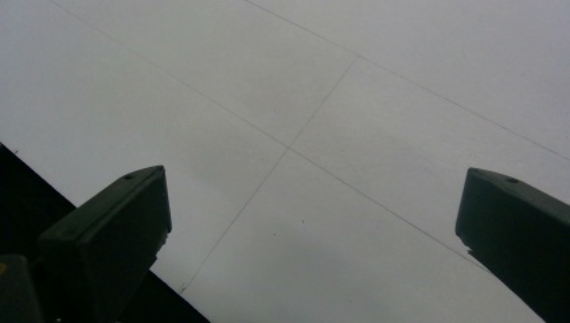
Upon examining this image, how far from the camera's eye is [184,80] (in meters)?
0.220

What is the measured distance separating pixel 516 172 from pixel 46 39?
0.364 meters

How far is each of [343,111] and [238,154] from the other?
0.079 metres

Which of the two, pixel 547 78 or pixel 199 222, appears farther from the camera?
pixel 547 78

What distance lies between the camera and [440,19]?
0.232 metres

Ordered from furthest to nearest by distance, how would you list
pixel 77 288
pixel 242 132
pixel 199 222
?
pixel 242 132, pixel 199 222, pixel 77 288

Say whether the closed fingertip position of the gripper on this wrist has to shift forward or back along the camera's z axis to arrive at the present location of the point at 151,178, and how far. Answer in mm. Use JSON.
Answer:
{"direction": "back", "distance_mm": 30}

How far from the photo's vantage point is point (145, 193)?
7.9 cm

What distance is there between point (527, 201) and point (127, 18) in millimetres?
289

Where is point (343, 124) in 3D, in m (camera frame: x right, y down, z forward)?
(0.041, -0.025, 0.202)

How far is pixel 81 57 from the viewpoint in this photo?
0.230 meters

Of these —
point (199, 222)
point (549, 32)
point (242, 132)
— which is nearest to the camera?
point (199, 222)

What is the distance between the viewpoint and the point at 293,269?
0.558 ft

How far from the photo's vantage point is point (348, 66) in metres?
0.219

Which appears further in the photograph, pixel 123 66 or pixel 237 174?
pixel 123 66

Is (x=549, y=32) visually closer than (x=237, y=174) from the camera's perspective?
No

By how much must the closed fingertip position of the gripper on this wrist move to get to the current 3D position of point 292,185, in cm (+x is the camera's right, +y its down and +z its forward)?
(-0.4, 0.9, 7.6)

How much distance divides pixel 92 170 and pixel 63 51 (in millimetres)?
112

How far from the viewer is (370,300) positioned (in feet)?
0.535

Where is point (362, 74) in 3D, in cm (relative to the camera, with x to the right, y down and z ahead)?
(5.8, -6.4, 21.6)

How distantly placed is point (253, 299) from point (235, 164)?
8.3 cm

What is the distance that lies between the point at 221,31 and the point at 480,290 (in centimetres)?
25.0

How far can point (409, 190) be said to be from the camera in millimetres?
184

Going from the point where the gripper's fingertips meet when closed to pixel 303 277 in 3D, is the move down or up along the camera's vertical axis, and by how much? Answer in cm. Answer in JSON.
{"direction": "down", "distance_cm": 6.1}

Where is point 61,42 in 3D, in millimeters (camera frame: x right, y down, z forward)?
(-182, -97, 236)

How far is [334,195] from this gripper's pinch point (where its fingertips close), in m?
0.077

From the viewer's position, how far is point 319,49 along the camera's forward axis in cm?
22.6
